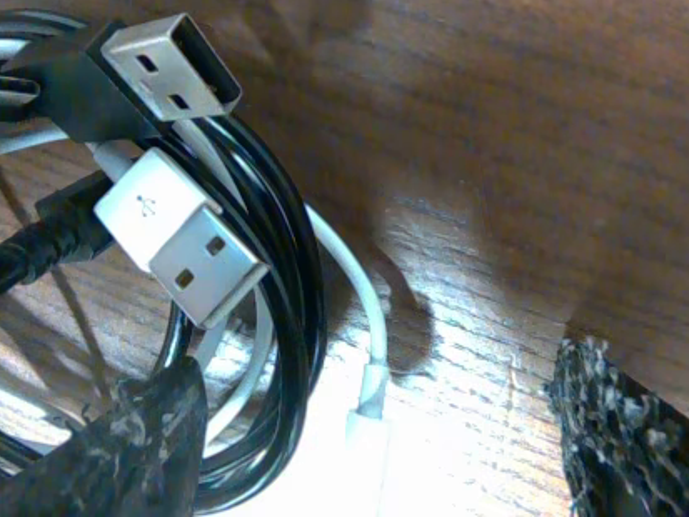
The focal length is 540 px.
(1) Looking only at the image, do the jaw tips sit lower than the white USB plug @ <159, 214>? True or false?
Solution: True
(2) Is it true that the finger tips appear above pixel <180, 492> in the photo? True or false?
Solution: True
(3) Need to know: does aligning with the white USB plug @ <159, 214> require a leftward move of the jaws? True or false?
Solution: True
